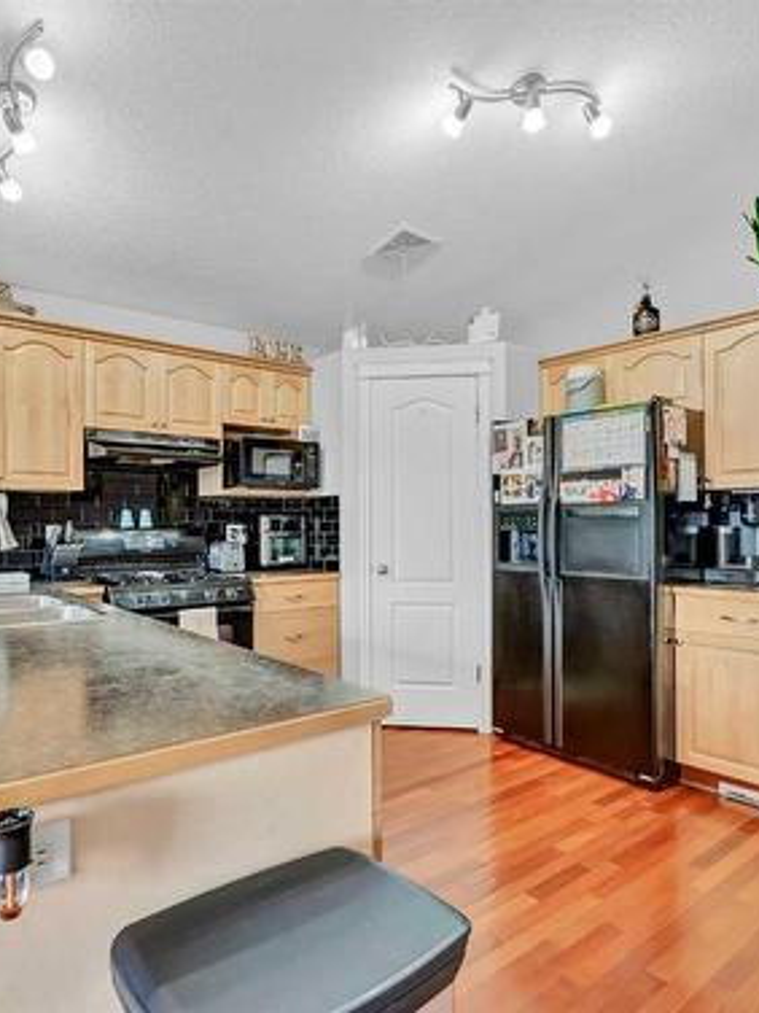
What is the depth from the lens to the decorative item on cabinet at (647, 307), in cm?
338.3
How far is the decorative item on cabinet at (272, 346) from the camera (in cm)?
420.3
